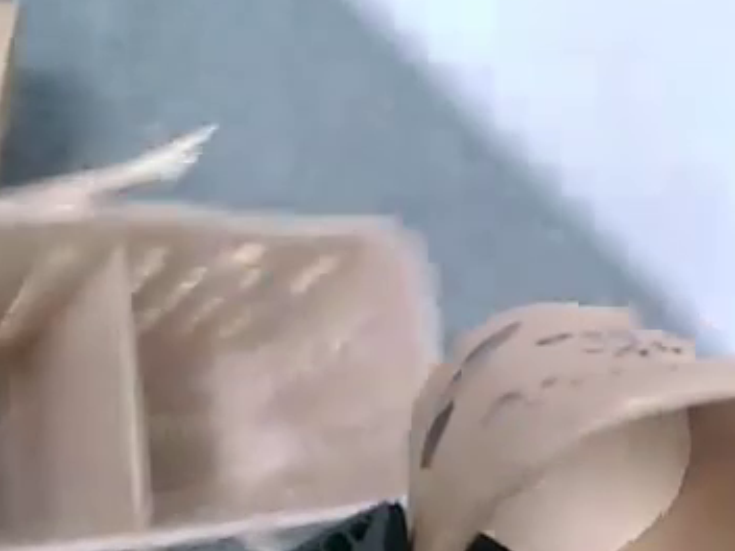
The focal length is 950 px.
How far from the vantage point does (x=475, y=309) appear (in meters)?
0.52

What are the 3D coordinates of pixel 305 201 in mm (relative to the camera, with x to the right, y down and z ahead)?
(-31, -37, 492)

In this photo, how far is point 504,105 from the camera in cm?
59.9

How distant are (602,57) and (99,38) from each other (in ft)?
0.91

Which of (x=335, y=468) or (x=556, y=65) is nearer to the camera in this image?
(x=335, y=468)

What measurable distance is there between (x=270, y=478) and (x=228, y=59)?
8.95 inches

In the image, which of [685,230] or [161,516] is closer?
[161,516]

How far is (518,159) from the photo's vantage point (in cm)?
59.1

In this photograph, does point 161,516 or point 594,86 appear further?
point 594,86

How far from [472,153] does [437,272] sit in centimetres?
9.2

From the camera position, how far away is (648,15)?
20.93 inches

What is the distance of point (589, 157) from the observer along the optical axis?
60.7 centimetres

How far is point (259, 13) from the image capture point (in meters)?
0.53

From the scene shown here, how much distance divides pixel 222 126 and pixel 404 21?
162 millimetres

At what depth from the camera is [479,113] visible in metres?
0.59

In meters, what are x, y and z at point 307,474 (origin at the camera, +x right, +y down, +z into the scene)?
(-0.025, 0.083, 0.392)

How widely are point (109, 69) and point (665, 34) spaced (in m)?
0.30

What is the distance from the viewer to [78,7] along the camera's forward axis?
472 millimetres

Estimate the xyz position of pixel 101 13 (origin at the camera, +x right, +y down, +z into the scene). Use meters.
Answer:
(-0.125, -0.123, 0.477)

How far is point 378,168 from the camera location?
0.53m

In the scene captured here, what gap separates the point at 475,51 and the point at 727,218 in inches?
7.46
